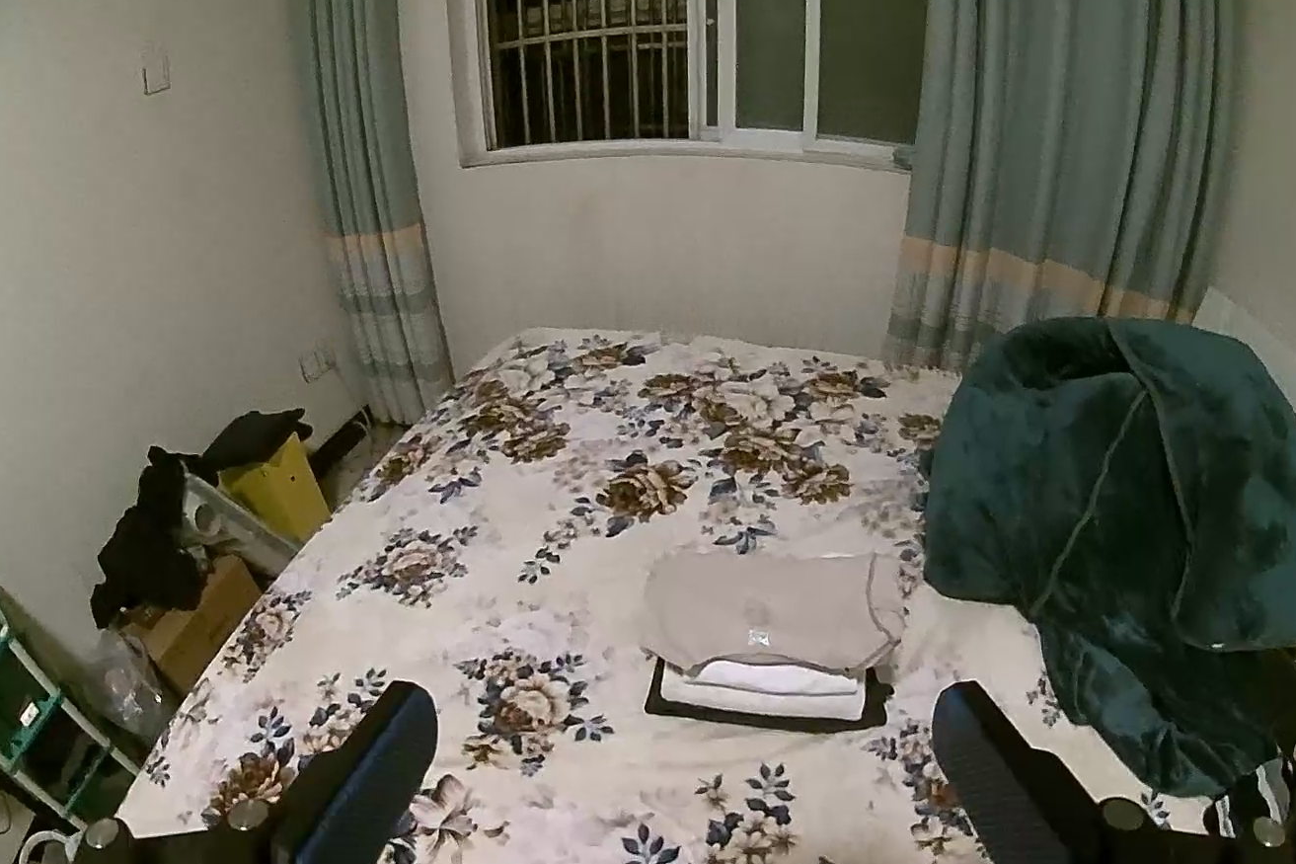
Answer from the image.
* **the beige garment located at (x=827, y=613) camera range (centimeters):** 72.6
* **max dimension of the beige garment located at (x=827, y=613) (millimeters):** 330
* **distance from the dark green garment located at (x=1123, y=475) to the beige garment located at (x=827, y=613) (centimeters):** 39.6
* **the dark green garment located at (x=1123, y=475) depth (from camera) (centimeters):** 53.7
